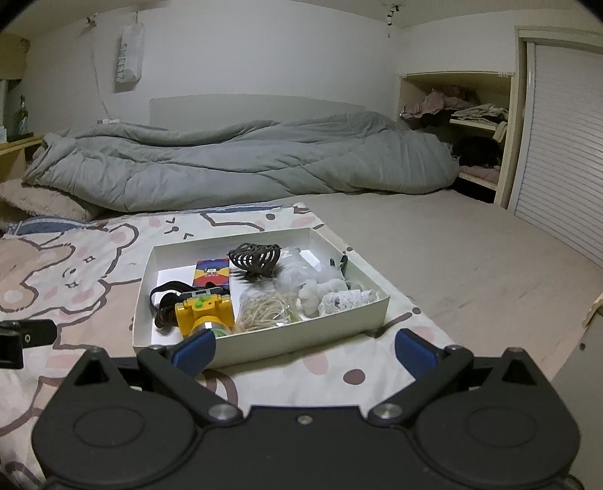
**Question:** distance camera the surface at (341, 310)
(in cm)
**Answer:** ~35.3 centimeters

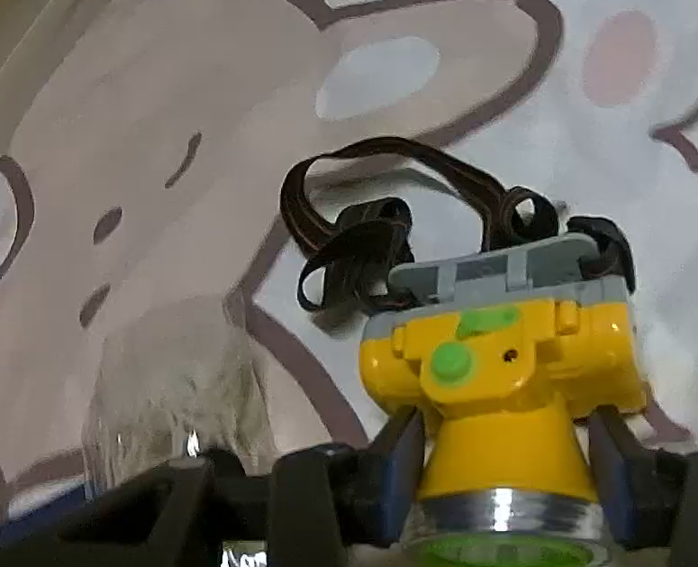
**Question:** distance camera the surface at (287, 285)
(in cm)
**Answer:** ~26.6 centimeters

